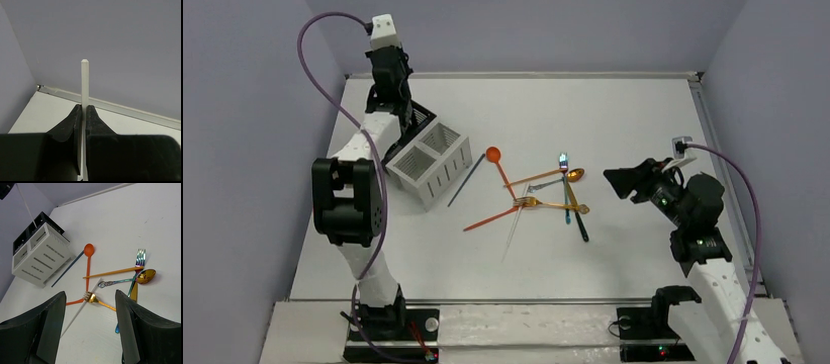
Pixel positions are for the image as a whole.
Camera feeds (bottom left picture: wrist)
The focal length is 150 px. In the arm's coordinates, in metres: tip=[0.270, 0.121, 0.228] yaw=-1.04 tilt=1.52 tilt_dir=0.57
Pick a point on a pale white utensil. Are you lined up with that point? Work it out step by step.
Pale white utensil: at (78, 311)
Where the gripper would land if it went straight down: (153, 336)
Gap right in the picture ≈ -0.186 m
Gap up in the picture ≈ 0.094 m
Picture right, in the arm's axes = (cos(yaw), sin(yaw)) = (cos(-1.04), sin(-1.04)) = (0.506, -0.862)
Picture up, in the arm's axes = (-sin(yaw), cos(yaw)) = (0.862, 0.506)
Move = gap right * picture right + gap up * picture up = -0.186 * (0.506, -0.862) + 0.094 * (0.862, 0.506) = (-0.013, 0.208) m
Target = tip + move = (0.270, 0.121) + (-0.013, 0.208) = (0.257, 0.329) m
Distance to move = sqrt((-0.013)^2 + 0.208^2) = 0.208 m
Lined up (within 0.02 m)? 0.208 >= 0.02, so no
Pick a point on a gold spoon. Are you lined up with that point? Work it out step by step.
Gold spoon: at (146, 276)
Where the gripper would land if it went straight down: (153, 336)
Gap right in the picture ≈ 0.020 m, ignoring height (the point only appears left of the landing spot because of the viewpoint)
Gap up in the picture ≈ 0.121 m
Picture right, in the arm's axes = (cos(yaw), sin(yaw)) = (cos(-1.04), sin(-1.04)) = (0.506, -0.862)
Picture up, in the arm's axes = (-sin(yaw), cos(yaw)) = (0.862, 0.506)
Move = gap right * picture right + gap up * picture up = 0.020 * (0.506, -0.862) + 0.121 * (0.862, 0.506) = (0.114, 0.044) m
Target = tip + move = (0.270, 0.121) + (0.114, 0.044) = (0.384, 0.165) m
Distance to move = sqrt(0.114^2 + 0.044^2) = 0.122 m
Lined up (within 0.02 m)? 0.122 >= 0.02, so no
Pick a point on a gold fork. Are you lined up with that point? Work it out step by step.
Gold fork: at (89, 296)
Where the gripper would land if it went straight down: (153, 336)
Gap right in the picture ≈ -0.135 m
Gap up in the picture ≈ 0.118 m
Picture right, in the arm's axes = (cos(yaw), sin(yaw)) = (cos(-1.04), sin(-1.04)) = (0.506, -0.862)
Picture up, in the arm's axes = (-sin(yaw), cos(yaw)) = (0.862, 0.506)
Move = gap right * picture right + gap up * picture up = -0.135 * (0.506, -0.862) + 0.118 * (0.862, 0.506) = (0.033, 0.176) m
Target = tip + move = (0.270, 0.121) + (0.033, 0.176) = (0.303, 0.297) m
Distance to move = sqrt(0.033^2 + 0.176^2) = 0.179 m
Lined up (within 0.02 m)? 0.179 >= 0.02, so no
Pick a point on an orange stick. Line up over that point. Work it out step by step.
Orange stick: at (112, 272)
Where the gripper would land if it went straight down: (153, 336)
Gap right in the picture ≈ -0.067 m
Gap up in the picture ≈ 0.174 m
Picture right, in the arm's axes = (cos(yaw), sin(yaw)) = (cos(-1.04), sin(-1.04)) = (0.506, -0.862)
Picture up, in the arm's axes = (-sin(yaw), cos(yaw)) = (0.862, 0.506)
Move = gap right * picture right + gap up * picture up = -0.067 * (0.506, -0.862) + 0.174 * (0.862, 0.506) = (0.116, 0.146) m
Target = tip + move = (0.270, 0.121) + (0.116, 0.146) = (0.386, 0.267) m
Distance to move = sqrt(0.116^2 + 0.146^2) = 0.186 m
Already lined up (within 0.02 m)? 0.186 >= 0.02, so no
